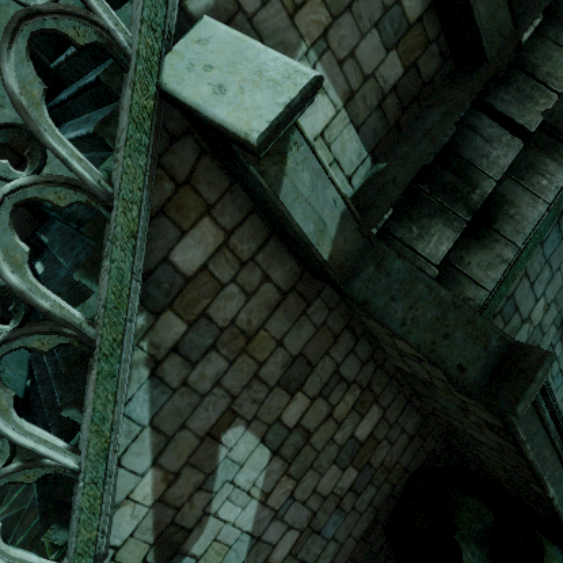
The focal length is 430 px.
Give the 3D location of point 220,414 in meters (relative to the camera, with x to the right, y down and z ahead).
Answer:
(-0.64, 1.37, 4.47)

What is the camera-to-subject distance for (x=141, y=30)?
2.98 m

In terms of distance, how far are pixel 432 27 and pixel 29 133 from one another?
441cm

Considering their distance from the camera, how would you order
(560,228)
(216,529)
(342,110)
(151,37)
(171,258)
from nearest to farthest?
(151,37)
(171,258)
(342,110)
(216,529)
(560,228)

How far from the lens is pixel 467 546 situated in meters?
6.35

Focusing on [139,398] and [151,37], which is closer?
[151,37]

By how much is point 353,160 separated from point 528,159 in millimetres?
2004

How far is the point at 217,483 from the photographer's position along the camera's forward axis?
467 centimetres

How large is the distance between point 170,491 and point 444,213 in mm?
4037

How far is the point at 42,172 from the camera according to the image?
293 cm

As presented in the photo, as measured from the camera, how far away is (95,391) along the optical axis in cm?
341

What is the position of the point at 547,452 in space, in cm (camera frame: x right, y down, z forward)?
(332, 215, 570)

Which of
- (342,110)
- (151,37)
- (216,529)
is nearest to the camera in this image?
(151,37)

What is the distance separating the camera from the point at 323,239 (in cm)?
417

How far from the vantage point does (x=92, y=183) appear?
311 centimetres

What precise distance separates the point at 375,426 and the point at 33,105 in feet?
17.9

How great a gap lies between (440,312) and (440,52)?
3.06 meters

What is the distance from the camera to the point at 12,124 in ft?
9.04

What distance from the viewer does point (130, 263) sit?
131 inches

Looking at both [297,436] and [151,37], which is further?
[297,436]

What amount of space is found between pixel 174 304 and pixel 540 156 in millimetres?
4353

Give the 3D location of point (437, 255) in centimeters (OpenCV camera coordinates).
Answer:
(161, -27, 461)

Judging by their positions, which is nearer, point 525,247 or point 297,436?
point 525,247
